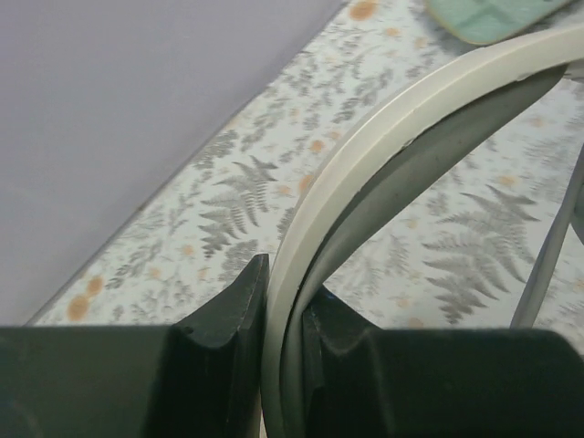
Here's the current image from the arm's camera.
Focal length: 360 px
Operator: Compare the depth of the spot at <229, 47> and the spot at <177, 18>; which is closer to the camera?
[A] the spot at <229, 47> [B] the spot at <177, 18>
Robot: B
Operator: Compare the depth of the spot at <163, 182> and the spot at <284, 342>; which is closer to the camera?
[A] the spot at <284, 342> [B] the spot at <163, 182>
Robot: A
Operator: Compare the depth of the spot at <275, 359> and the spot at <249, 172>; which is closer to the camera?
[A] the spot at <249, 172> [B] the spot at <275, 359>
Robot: B
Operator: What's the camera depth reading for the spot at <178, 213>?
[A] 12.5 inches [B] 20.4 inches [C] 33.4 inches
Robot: B
